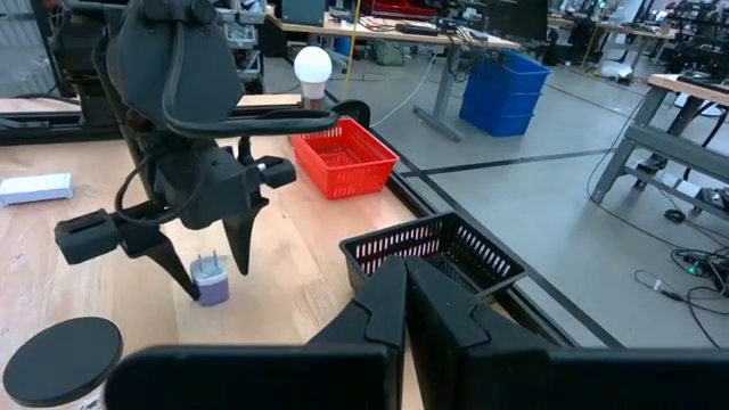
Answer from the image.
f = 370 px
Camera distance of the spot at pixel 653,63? That's 542.3 cm.
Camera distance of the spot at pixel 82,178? That's 46.6 cm.
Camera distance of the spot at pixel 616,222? That's 220.6 cm.
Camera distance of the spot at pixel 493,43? That's 263.7 cm.
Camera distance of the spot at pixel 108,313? That's 31.3 cm.
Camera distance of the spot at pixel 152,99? That's 19.9 cm.
